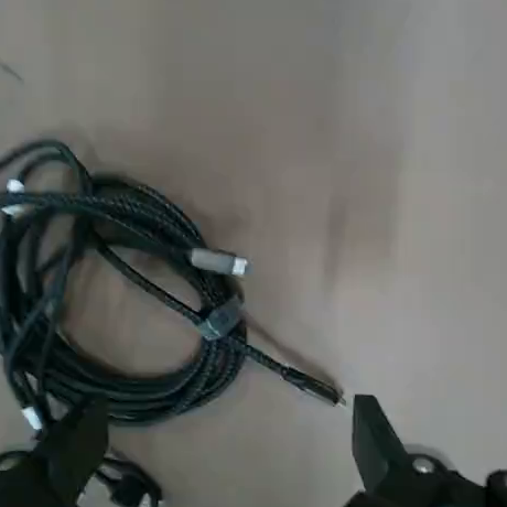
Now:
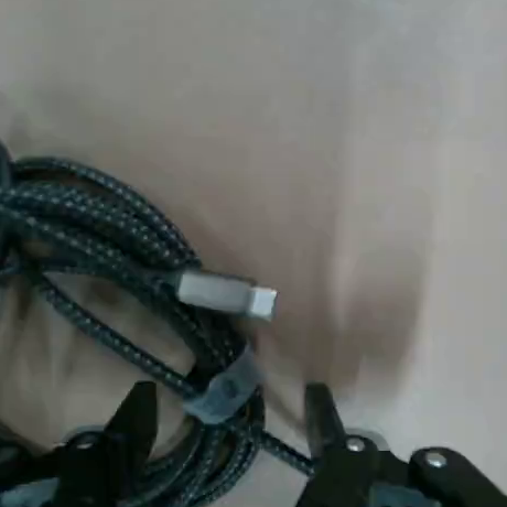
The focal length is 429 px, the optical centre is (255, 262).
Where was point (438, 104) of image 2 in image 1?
[358, 143]
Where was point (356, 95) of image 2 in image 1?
[306, 137]
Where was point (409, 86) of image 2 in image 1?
[340, 132]
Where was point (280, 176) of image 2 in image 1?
[258, 188]
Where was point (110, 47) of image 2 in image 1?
[153, 104]
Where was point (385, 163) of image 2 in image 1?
[324, 180]
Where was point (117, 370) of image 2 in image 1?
[153, 310]
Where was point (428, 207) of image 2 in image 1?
[352, 209]
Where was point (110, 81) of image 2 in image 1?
[152, 124]
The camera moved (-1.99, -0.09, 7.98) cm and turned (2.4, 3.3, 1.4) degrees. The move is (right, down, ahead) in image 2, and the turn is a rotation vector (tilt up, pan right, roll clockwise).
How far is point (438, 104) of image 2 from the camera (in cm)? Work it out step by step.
Match in image 1: (358, 143)
Lens distortion: small
Without the rotation = (358, 143) rotated by (-2.4, -3.3, -1.4) degrees = (329, 161)
Shift in x = 329 - 438 = -109 px
Pixels from centre = 329 - 255 = 74 px
Depth = (focal length · move right - pixels from centre · move ahead) / shift = (429 · (-1.99) - 74 · 7.98) / (-109) = (-853.71 - 590.52) / (-109) = -1444.23 / (-109) = 13.2 cm
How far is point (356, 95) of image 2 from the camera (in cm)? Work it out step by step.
Match in image 1: (306, 137)
Lens distortion: small
Without the rotation = (306, 137) rotated by (-2.4, -3.3, -1.4) degrees = (278, 156)
Shift in x = 278 - 356 = -78 px
Pixels from centre = 278 - 255 = 23 px
Depth = (focal length · move right - pixels from centre · move ahead) / shift = (429 · (-1.99) - 23 · 7.98) / (-78) = (-853.71 - 183.54) / (-78) = -1037.25 / (-78) = 13.3 cm
